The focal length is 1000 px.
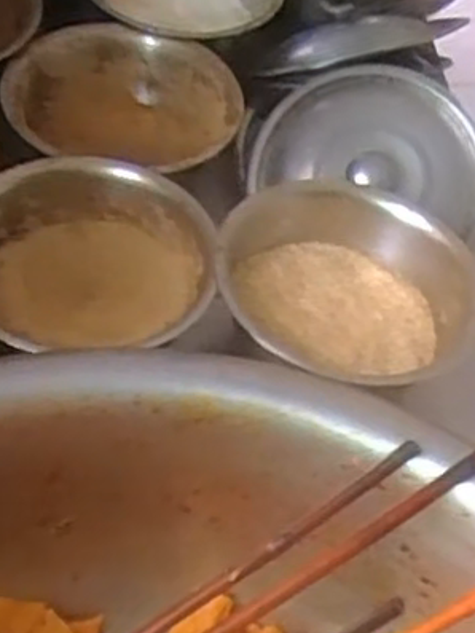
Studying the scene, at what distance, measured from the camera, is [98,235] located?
0.724m

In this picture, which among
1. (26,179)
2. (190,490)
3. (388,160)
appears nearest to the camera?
(190,490)

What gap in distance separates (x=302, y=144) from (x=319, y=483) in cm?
35.2

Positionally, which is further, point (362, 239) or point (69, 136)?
point (69, 136)

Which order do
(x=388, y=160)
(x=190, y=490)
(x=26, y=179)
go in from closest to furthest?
(x=190, y=490) < (x=26, y=179) < (x=388, y=160)

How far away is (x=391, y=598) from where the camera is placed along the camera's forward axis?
0.552 m

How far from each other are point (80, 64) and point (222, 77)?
12.4 cm

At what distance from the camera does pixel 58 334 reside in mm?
687

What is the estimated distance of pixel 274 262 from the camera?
0.752 m

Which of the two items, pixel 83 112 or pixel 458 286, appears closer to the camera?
pixel 458 286

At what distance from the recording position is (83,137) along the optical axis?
0.866 m

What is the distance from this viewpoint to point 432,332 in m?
0.738

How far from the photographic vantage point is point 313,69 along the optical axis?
33.33 inches

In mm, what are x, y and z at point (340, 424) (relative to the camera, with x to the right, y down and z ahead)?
(52, 55, 511)

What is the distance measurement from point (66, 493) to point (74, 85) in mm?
436

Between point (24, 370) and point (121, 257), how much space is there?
234mm

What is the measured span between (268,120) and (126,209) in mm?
171

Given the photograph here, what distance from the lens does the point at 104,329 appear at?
0.698 meters

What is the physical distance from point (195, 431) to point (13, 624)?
15.8cm

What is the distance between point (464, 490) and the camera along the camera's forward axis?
499 millimetres

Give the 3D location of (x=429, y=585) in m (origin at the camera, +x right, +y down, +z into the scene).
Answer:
(0.101, 0.143, 0.535)

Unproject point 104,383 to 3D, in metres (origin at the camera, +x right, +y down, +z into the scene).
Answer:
(-0.068, 0.034, 0.501)

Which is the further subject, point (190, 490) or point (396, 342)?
point (396, 342)
